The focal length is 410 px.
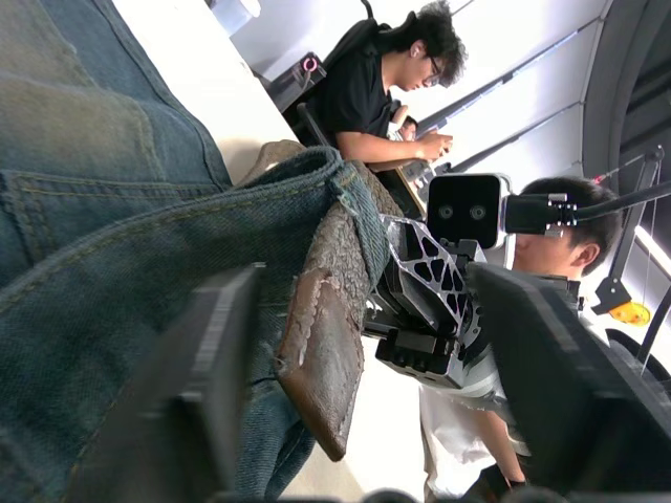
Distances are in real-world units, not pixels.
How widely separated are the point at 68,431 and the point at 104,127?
0.456ft

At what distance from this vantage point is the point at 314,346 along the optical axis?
0.077 metres

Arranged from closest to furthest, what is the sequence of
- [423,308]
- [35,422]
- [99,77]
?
1. [35,422]
2. [423,308]
3. [99,77]

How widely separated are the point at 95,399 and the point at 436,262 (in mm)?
123

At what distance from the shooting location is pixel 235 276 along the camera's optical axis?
0.078 metres

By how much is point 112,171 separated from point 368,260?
0.443ft

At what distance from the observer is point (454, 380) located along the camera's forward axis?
181 mm

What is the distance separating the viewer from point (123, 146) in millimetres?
198

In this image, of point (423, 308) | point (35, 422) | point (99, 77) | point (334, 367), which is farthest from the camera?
point (99, 77)

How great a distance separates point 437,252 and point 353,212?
0.056 metres

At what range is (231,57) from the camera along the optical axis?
1.580 ft

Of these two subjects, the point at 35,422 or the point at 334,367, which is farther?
the point at 35,422

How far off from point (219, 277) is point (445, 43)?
1.320 m

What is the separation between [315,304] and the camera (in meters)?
0.081

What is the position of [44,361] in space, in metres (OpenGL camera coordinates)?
(-0.082, -0.032, -0.116)

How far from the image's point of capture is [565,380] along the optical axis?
0.204 ft

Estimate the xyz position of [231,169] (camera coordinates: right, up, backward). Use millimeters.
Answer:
(-79, 63, -319)

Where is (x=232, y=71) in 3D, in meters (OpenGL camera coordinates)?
(-0.113, 0.200, -0.458)

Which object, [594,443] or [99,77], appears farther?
[99,77]

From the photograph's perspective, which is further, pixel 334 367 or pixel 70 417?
pixel 70 417

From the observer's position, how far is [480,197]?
0.221 m

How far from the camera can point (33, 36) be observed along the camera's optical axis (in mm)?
189

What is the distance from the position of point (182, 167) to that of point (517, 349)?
0.695 feet
